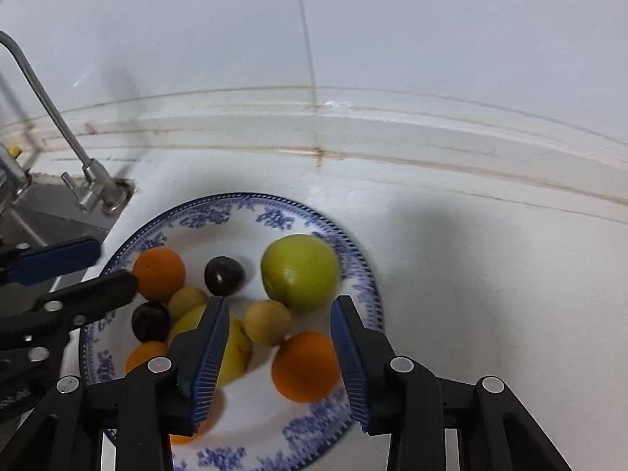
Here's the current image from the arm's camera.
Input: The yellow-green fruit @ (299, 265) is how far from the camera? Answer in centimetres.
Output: Its depth is about 17.3 centimeters.
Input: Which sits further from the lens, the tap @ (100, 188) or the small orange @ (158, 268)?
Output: It would be the tap.
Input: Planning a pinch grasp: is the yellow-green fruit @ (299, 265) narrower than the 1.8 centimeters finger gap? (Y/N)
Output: N.
